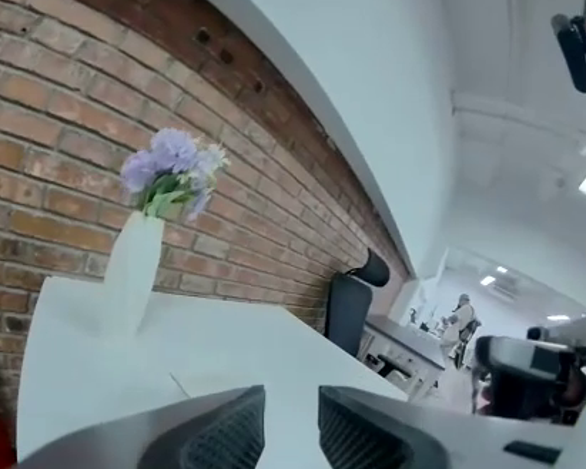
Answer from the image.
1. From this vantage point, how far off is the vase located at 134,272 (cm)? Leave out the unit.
27.1
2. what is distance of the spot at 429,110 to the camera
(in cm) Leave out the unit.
122.9
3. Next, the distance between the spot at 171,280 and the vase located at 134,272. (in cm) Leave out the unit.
30.0
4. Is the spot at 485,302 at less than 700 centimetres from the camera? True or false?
True.
